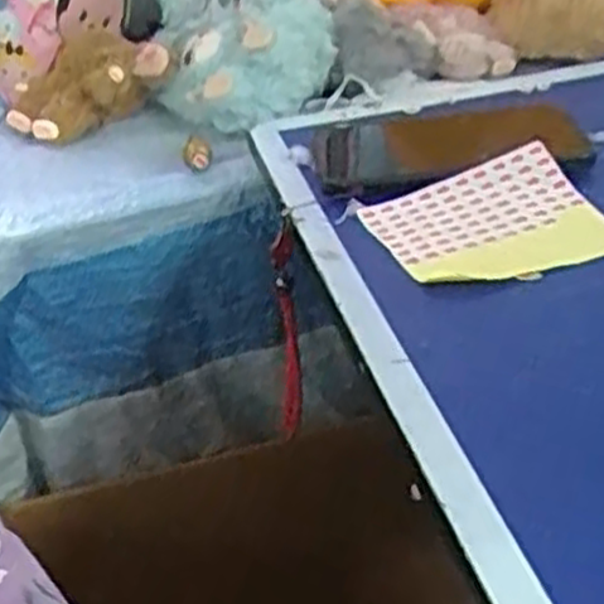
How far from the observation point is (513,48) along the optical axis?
29.11 inches

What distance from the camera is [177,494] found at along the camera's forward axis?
0.976 m

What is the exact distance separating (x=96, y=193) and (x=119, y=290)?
0.235 ft

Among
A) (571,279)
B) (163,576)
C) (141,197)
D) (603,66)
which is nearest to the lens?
(571,279)

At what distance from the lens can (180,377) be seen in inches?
28.00

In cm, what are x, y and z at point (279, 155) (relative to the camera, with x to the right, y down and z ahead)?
(-1.5, -9.6, 61.3)

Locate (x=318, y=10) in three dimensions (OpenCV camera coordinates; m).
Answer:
(0.012, -0.220, 0.706)

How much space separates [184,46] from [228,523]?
19.58 inches

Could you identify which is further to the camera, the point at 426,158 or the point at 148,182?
the point at 426,158

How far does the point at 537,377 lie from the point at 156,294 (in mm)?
293

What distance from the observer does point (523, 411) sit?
0.513 meters

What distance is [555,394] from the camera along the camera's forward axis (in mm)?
503

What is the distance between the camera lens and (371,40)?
747mm

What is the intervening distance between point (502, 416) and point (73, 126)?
38.9 centimetres

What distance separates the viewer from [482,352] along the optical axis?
0.500 m

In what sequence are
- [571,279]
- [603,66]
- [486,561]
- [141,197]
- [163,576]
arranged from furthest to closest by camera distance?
[163,576], [603,66], [141,197], [571,279], [486,561]

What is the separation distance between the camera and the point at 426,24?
0.728m

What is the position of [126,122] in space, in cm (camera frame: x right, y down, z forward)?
(-13.8, -14.1, 72.6)

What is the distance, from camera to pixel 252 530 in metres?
0.955

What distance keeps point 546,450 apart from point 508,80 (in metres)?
0.316

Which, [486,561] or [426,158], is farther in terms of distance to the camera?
[426,158]

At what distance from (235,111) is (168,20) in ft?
0.571
